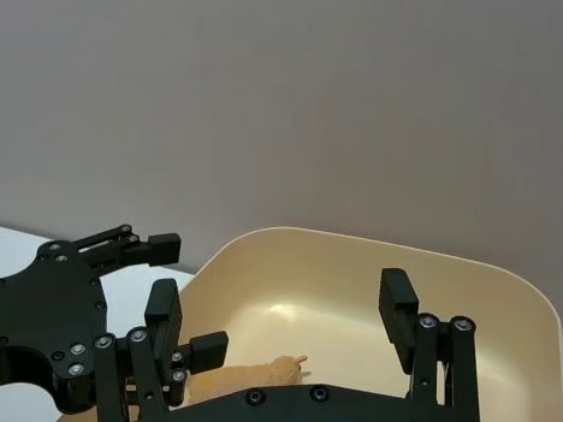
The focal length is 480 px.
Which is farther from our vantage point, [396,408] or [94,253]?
[94,253]

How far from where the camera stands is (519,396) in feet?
1.102

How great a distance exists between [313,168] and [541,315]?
0.183 metres

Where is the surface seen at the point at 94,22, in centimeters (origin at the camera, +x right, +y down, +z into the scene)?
(-15.1, -15.3, 37.0)

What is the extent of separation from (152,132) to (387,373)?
0.279m

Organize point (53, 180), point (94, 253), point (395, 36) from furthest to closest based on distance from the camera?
point (53, 180) → point (395, 36) → point (94, 253)

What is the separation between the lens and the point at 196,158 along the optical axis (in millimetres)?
410

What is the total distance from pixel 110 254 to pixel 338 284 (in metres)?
0.208

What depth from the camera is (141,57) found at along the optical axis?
37.0 centimetres

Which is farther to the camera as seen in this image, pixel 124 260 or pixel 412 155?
pixel 412 155

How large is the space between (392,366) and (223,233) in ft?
0.620

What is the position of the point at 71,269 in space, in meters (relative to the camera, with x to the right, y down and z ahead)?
(-0.099, 0.028, 0.221)

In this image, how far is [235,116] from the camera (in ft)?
1.205

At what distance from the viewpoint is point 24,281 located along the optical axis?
20.7 centimetres

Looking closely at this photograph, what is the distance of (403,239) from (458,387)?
240mm

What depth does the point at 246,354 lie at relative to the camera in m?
0.398

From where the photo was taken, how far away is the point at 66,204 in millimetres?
533

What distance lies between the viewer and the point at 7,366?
175mm

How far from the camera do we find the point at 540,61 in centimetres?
26.0

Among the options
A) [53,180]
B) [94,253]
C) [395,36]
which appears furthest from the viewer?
[53,180]

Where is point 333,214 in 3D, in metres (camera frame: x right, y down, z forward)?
(0.042, 0.003, 0.385)

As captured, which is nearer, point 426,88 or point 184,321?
point 426,88

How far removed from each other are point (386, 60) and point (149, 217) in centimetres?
29.3
